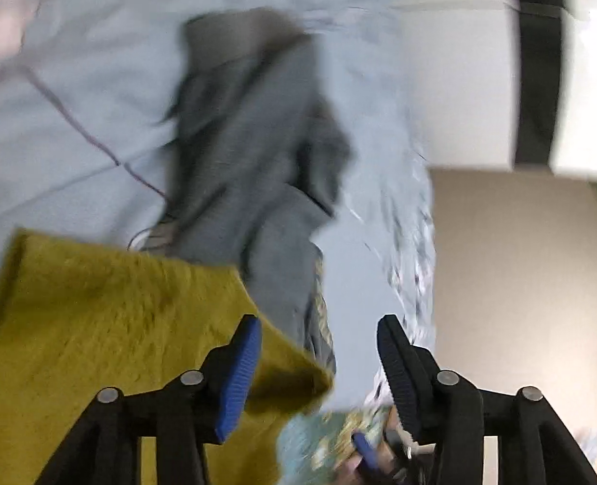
<question>Where along the depth axis is the point at (257, 239), counting from the camera? [centimeters] Digits only.</question>
<answer>22.3</answer>
<question>Depth-wise, how much farther is the point at (481, 312) than the point at (525, 98)? [centimeters] Digits only.</question>
<answer>106.0</answer>
<question>What distance separates the point at (271, 238) from the camera? [centimeters] Digits only.</question>
<answer>23.5</answer>
<question>Is the point at (435, 6) farther from the camera than the point at (224, 401), or is it the other way around?</question>
<answer>point at (435, 6)</answer>
<question>Checking: how far is the point at (375, 75) from my camera right now? [centimeters] Digits only.</question>
<answer>58.0</answer>
<question>Let me check the distance from the point at (271, 238) to the point at (481, 312). [centimeters] Digits only.</question>
<answer>241.8</answer>
